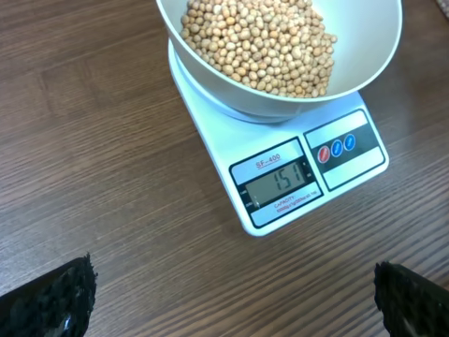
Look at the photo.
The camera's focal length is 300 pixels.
the scale at (291,162) lateral side:
Right
jaw alignment to the bowl at (364,21):
95 millimeters to the right, 72 millimeters up
the display at (284,179) left or right of hand:
Right
tool tip to the bowl at (364,21) along axis:
190 millimeters
